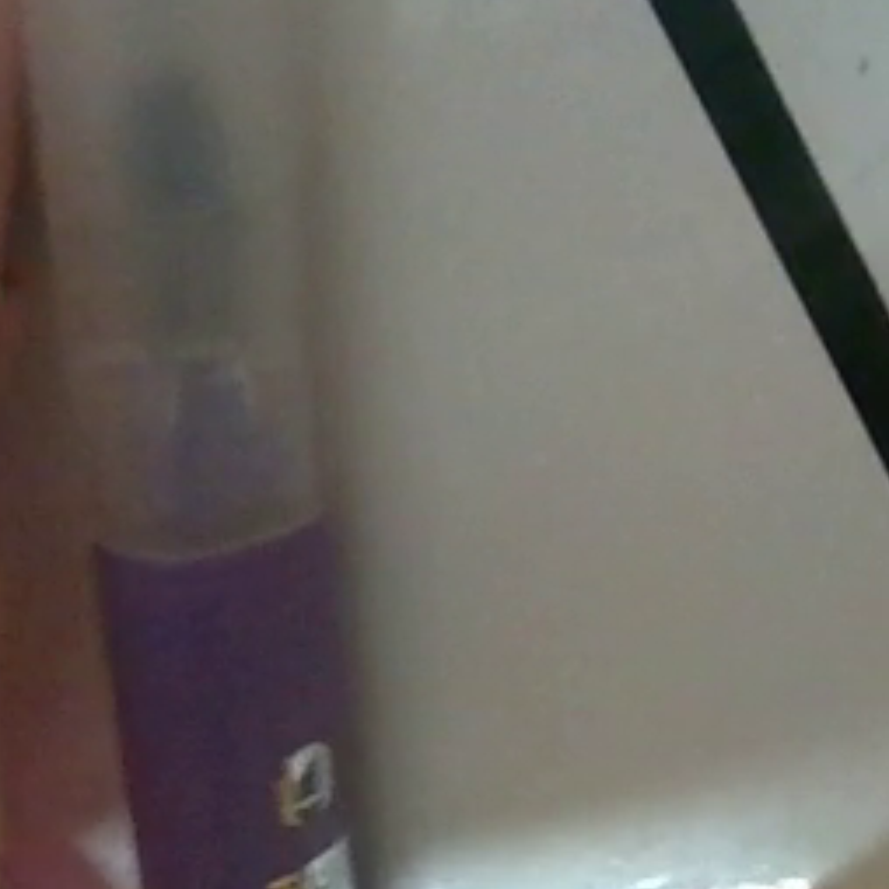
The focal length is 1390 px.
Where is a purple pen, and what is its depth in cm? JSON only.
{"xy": [162, 1], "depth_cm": 7.5}
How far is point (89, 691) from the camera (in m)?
0.105
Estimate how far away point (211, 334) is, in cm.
8.0
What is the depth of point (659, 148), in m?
0.076
